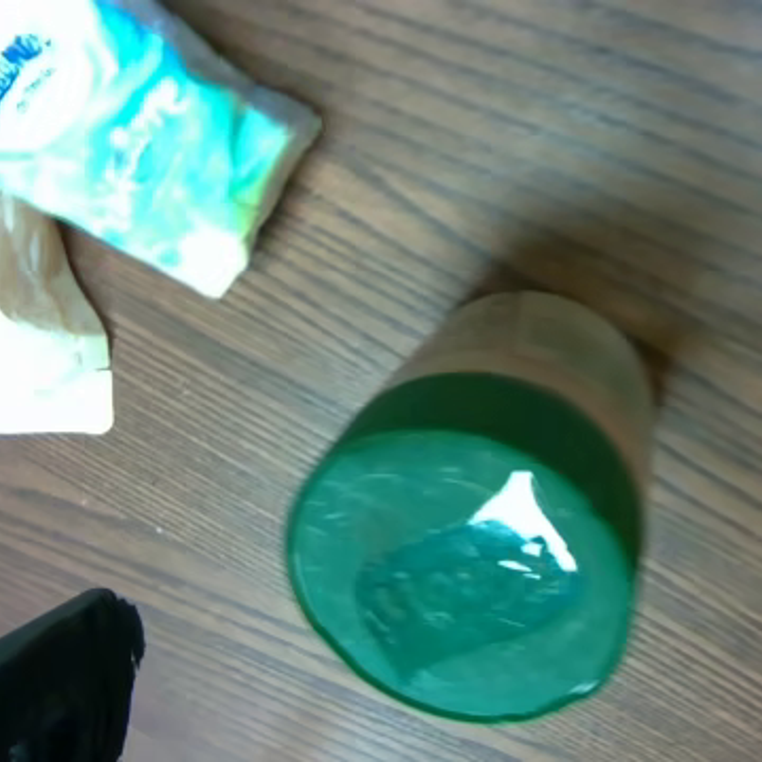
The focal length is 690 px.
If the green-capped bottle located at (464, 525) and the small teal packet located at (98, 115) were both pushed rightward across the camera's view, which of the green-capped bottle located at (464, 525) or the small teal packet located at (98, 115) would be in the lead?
the green-capped bottle
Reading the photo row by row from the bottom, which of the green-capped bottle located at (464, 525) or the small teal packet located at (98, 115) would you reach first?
the green-capped bottle
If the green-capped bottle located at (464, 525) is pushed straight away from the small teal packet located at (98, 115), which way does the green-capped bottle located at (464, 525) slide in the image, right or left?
right
